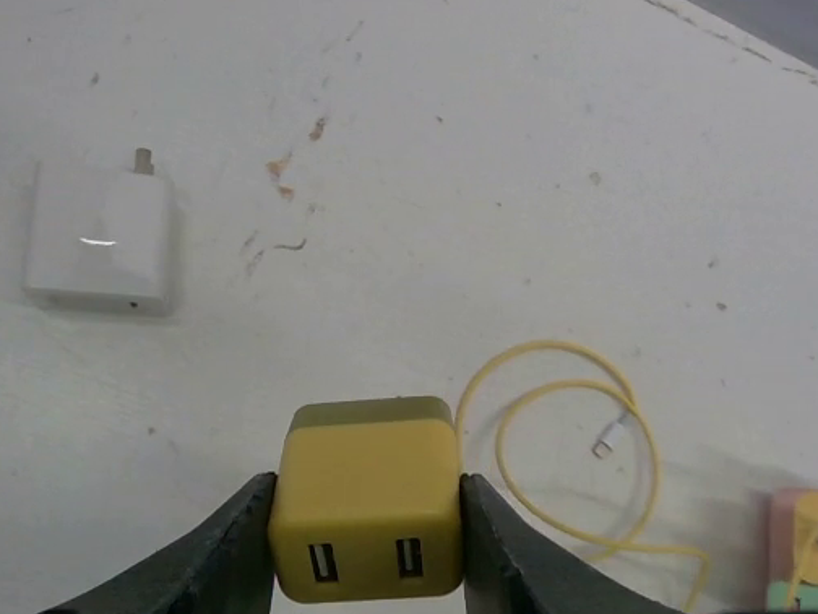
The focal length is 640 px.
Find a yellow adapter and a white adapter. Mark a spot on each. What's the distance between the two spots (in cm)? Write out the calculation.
Yellow adapter: at (362, 528), depth ≈ 12.6 cm
White adapter: at (99, 255), depth ≈ 25.8 cm
Offset across the image ≈ 14.3 cm
Depth offset = 25.8 − 12.6 = 13.2 cm
Straight-line distance = √(offset across the image² + depth offset²) = √(14.3² + 13.2²) = 19.5 cm
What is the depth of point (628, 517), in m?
0.333
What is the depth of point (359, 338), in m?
0.312
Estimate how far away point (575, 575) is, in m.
0.088
